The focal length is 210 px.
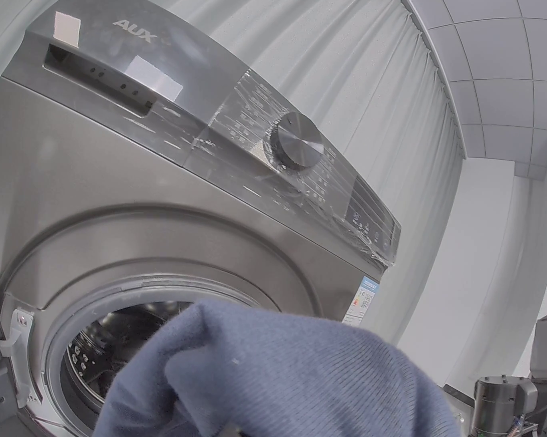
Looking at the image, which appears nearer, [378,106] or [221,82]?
[221,82]

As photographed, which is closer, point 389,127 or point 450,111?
point 389,127

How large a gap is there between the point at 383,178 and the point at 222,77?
4.001 ft

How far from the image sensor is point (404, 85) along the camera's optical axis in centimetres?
117.5

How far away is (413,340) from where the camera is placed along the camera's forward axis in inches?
68.33

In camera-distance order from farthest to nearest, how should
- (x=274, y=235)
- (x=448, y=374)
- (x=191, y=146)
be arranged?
(x=448, y=374), (x=274, y=235), (x=191, y=146)

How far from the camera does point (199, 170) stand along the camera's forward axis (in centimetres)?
17.5

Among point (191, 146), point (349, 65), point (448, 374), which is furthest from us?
point (448, 374)

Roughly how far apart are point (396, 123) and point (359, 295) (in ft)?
4.298

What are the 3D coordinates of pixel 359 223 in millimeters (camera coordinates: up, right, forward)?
(-5, 121, 278)

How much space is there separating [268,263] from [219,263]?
0.055 metres

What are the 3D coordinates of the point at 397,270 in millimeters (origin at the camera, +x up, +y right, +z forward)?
(-403, 1003, 1461)

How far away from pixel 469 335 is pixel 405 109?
7.485 feet

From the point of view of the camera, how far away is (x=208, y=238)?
196 mm

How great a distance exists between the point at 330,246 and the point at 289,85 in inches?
29.89

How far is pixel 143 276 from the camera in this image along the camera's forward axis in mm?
169

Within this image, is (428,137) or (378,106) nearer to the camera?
(378,106)

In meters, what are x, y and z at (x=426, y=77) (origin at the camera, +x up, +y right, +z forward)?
(1.295, 1.259, 1.350)

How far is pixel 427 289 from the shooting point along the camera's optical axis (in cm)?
189.2

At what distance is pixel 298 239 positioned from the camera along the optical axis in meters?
0.235

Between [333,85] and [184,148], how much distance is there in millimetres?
972

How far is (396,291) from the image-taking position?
152.6cm

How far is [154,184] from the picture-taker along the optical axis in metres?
0.161
